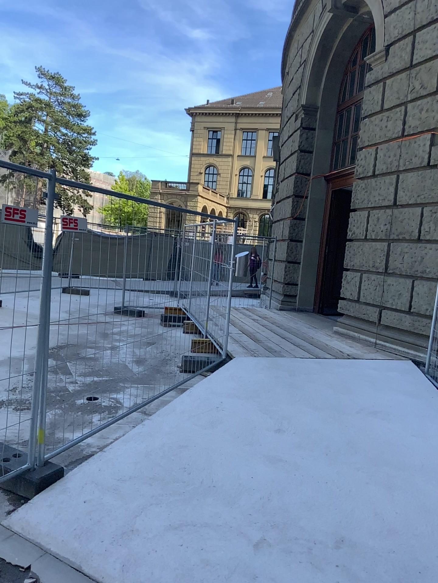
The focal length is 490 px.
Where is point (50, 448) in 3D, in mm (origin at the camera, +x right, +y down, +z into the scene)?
(-1213, 1183, 3502)

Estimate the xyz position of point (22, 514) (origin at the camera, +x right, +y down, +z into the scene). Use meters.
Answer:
(-1.06, 1.25, 2.64)

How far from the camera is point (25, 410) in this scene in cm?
420

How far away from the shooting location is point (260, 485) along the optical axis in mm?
3096

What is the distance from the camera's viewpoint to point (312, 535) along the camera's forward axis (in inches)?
104

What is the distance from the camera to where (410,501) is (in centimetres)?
303

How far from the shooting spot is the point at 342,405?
179 inches

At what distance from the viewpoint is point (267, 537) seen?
260 cm

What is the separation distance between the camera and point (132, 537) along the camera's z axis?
254cm

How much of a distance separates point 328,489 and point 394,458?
2.55 feet

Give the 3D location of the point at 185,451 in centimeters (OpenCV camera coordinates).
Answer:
(-24, 119, 347)

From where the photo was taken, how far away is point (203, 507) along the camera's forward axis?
2.82 meters

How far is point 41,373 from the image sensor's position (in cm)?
301

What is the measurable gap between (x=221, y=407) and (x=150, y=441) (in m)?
0.93
